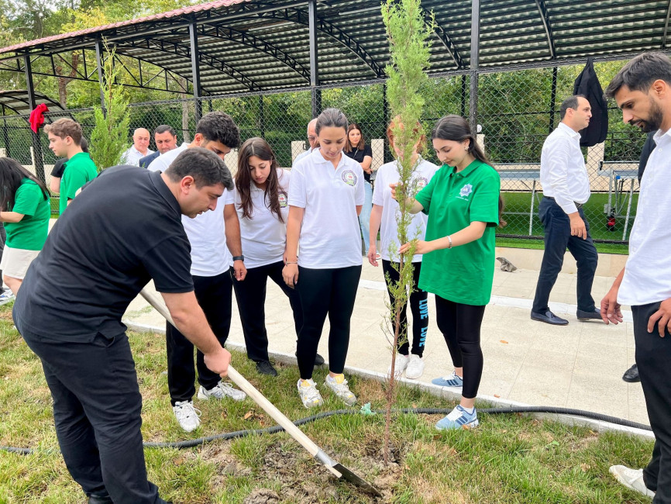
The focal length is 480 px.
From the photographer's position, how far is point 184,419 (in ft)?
10.8

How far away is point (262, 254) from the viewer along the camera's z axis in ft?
12.8

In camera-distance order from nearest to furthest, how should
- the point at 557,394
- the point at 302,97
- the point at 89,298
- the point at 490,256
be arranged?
the point at 89,298 < the point at 490,256 < the point at 557,394 < the point at 302,97

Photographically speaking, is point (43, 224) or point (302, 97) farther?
point (302, 97)

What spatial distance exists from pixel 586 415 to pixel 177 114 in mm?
21481

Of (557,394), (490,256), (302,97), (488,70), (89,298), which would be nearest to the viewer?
(89,298)

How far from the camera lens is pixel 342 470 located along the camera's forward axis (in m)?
2.59

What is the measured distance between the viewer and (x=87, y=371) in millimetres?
2080

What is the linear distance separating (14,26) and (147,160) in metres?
30.7

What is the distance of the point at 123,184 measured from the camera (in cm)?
204

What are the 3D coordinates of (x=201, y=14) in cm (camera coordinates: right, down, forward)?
(-266, -472, 952)

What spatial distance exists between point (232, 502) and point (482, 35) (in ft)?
42.1

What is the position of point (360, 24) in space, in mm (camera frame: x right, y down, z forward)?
(681, -6150, 12945)

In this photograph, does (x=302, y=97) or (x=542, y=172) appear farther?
(x=302, y=97)

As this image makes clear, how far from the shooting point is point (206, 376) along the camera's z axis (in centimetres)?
367

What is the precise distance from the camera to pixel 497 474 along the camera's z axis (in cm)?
267

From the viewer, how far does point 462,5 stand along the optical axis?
11.3 metres

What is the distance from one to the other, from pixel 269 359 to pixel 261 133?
13.8 metres

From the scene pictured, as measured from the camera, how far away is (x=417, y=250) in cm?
280

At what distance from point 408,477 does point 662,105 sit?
222cm

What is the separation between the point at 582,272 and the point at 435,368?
2.21 metres

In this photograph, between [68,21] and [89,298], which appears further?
[68,21]

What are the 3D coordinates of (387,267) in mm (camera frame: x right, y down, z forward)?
(443, 135, 4055)
